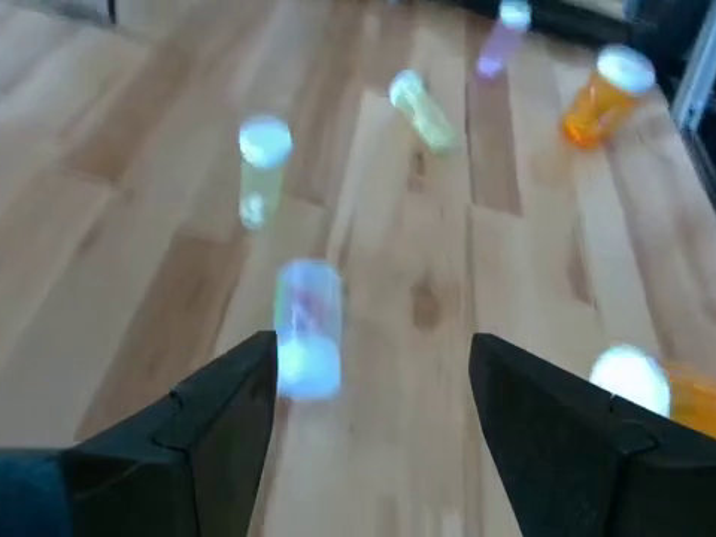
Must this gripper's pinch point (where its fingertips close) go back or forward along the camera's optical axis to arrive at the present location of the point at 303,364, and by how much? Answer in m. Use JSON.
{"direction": "forward", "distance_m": 0.110}

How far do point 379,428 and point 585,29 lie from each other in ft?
1.725

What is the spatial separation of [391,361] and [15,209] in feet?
0.731

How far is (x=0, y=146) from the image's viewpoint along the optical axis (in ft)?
0.916

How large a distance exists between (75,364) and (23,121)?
17.7 cm

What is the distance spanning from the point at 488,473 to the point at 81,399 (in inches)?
7.71

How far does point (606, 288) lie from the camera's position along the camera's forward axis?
33.6 centimetres

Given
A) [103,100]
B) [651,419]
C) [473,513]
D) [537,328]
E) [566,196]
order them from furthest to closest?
[566,196] → [103,100] → [537,328] → [473,513] → [651,419]

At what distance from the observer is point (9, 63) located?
1.056ft

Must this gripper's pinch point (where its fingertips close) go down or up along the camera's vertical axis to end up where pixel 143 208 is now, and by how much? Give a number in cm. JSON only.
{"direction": "up", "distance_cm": 5.6}

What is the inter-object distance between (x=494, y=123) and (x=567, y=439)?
392 mm

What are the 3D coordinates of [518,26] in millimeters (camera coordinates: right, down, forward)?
(137, -208, 420)

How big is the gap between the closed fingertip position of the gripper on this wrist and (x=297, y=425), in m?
0.136

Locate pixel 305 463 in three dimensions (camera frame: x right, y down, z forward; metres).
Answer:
(-0.025, 0.090, 0.220)

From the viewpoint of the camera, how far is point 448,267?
311 millimetres

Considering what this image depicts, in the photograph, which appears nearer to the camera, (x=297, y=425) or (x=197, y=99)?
(x=297, y=425)

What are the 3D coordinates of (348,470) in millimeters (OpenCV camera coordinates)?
(-5, 94, 223)

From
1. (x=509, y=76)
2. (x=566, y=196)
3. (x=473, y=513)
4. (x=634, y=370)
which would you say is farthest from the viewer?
(x=509, y=76)

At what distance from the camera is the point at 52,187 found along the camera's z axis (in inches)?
10.70

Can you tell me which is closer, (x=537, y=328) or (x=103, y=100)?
(x=537, y=328)

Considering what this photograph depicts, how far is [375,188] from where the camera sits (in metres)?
0.338

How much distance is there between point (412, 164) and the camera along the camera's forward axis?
363 mm

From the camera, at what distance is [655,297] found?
34.4cm

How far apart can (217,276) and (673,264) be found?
13.06 inches

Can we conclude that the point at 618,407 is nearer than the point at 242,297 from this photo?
Yes

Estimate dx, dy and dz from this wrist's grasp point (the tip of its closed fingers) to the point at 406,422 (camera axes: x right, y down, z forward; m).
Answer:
(0.018, 0.058, 0.134)

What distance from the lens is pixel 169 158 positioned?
307mm
